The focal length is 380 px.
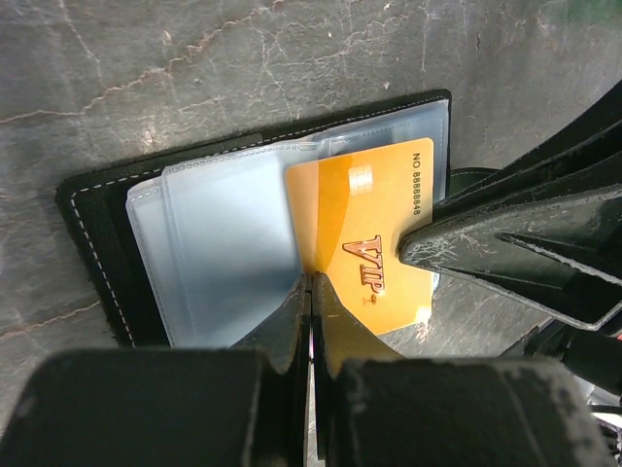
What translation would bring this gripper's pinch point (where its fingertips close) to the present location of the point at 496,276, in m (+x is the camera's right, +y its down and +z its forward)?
(0.074, -0.003, 0.004)

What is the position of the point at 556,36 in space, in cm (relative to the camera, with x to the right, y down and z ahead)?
(14.3, -11.8, 22.5)

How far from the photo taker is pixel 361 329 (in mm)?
92

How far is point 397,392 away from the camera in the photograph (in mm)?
31

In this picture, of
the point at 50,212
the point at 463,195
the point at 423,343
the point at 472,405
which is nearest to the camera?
the point at 472,405

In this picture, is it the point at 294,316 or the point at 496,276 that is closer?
the point at 294,316

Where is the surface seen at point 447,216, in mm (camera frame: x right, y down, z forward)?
(50, -7, 147)

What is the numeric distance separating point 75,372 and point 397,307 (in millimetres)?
146

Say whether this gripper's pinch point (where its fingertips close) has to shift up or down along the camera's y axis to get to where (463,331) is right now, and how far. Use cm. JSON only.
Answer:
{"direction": "down", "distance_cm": 4.9}

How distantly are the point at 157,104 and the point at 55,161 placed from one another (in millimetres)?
29

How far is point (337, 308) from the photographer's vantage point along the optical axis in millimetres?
107

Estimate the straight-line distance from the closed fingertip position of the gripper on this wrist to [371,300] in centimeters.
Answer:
2.8

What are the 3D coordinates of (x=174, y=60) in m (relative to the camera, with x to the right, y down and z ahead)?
(-0.038, -0.046, 0.101)

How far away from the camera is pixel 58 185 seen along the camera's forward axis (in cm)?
9.3

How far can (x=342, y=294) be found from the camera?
0.506 ft

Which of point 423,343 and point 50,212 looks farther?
point 423,343

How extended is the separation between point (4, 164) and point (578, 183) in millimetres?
162

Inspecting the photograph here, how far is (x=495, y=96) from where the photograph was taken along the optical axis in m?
0.204

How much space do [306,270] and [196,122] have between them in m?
0.067

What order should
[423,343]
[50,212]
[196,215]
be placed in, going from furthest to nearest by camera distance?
[423,343]
[196,215]
[50,212]

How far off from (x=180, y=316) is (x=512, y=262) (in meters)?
0.124

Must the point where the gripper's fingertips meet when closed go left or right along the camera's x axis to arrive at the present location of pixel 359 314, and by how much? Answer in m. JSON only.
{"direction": "right", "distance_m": 0.020}

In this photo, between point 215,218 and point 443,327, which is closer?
point 215,218

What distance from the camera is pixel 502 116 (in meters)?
0.215

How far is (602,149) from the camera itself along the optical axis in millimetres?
129

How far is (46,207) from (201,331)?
2.33 inches

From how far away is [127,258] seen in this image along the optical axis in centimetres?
10.6
